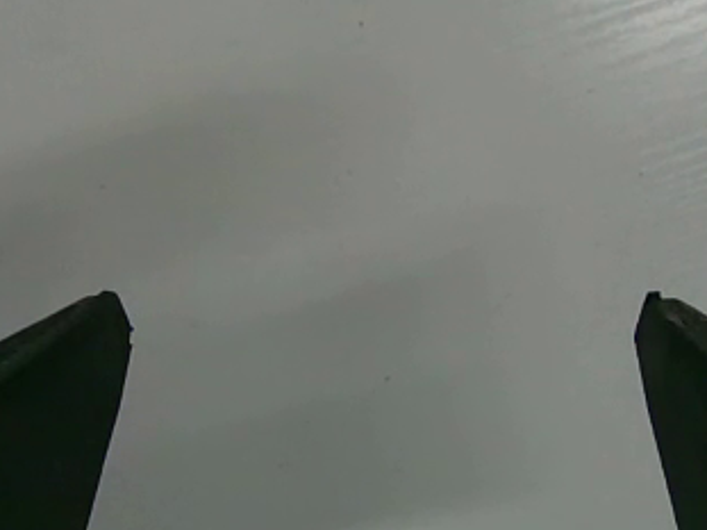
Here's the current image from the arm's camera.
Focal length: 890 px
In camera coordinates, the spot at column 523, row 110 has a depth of 0.238 meters.
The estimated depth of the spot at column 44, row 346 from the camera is 0.123 meters.
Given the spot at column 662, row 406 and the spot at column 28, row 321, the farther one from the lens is the spot at column 28, row 321.
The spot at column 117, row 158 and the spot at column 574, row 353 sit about 0.140 meters from each other.
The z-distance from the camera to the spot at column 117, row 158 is 0.255 meters.
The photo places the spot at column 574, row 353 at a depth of 0.251 meters.
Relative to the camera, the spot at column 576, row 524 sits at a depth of 0.263 meters.
